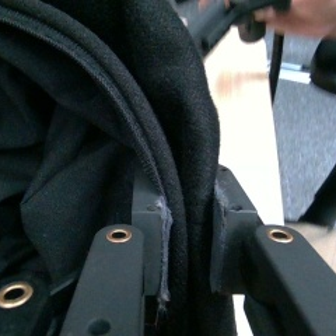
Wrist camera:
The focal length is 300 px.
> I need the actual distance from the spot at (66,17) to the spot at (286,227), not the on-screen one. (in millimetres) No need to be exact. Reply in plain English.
~81 mm
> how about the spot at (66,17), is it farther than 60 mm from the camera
yes
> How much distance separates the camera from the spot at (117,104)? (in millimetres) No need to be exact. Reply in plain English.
83 mm.
